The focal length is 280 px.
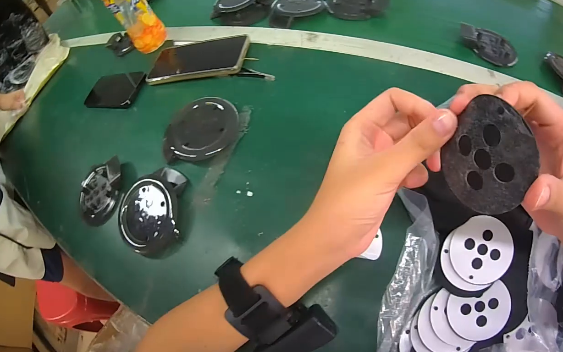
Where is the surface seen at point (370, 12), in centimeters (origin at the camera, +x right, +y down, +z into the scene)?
(13.8, -26.0, 38.0)

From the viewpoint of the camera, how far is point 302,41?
0.37m

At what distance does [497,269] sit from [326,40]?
13.89 inches

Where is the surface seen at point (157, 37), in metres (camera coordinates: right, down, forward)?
(-0.228, -0.241, 0.427)

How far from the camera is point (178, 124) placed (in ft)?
1.08

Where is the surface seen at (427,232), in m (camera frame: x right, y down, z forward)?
(0.125, 0.051, 0.219)

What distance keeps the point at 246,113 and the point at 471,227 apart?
0.905 ft

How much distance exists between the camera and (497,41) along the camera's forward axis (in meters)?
0.32

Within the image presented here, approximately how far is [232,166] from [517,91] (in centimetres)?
27.1

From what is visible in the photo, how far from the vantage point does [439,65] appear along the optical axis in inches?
12.23

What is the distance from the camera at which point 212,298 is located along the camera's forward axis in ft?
0.67

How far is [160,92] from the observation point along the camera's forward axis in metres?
0.40

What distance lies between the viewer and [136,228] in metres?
0.29

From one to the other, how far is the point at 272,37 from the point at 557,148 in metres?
0.38

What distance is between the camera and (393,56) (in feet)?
1.08

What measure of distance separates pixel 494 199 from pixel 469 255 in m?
0.12

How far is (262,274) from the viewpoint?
0.586 ft

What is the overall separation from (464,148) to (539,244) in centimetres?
14.0
